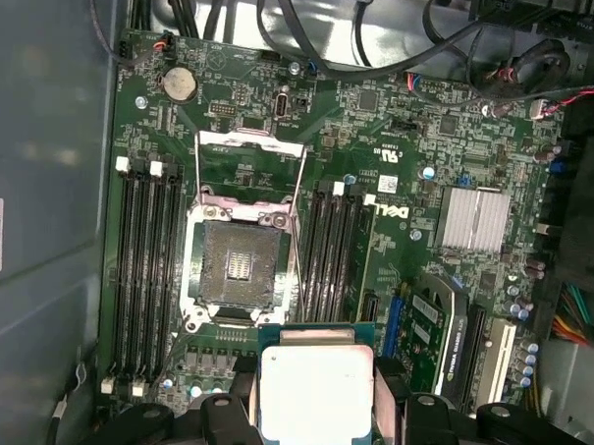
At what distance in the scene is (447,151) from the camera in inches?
10.70

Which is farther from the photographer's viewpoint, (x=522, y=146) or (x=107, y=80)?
(x=522, y=146)

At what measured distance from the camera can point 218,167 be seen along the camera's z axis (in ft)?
0.850

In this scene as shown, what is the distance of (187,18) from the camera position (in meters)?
0.253

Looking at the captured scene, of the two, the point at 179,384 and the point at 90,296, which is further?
the point at 179,384

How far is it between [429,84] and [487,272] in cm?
14.3

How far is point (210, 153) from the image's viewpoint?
0.257 m

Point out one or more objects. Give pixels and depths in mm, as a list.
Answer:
- open socket (234, 266): 266 mm
- cpu (316, 395): 143 mm

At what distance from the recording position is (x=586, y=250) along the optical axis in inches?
9.45

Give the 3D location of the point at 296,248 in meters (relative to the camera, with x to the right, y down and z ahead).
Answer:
(-0.001, 0.018, 0.267)

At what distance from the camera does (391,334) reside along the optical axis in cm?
27.8

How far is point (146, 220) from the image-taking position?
258 millimetres

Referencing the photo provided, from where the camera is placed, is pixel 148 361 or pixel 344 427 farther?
pixel 148 361

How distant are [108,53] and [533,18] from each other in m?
0.241

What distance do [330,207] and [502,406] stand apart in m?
0.175

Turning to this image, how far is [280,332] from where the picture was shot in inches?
5.67

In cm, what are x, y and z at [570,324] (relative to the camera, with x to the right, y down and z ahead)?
(18.8, 7.0, 26.4)

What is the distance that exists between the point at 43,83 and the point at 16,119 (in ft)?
0.085
